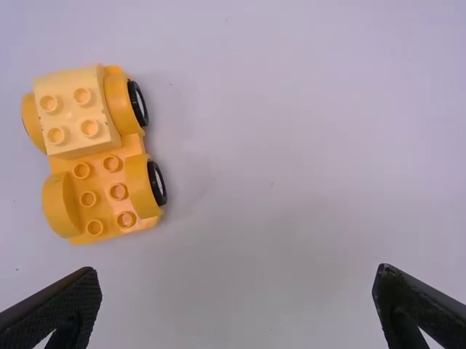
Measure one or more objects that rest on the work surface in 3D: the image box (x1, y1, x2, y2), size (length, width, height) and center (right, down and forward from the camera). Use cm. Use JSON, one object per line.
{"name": "yellow toy car", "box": [21, 64, 167, 244], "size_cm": [9.1, 5.8, 4.1], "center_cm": [-7.3, -1.1, 15.8]}

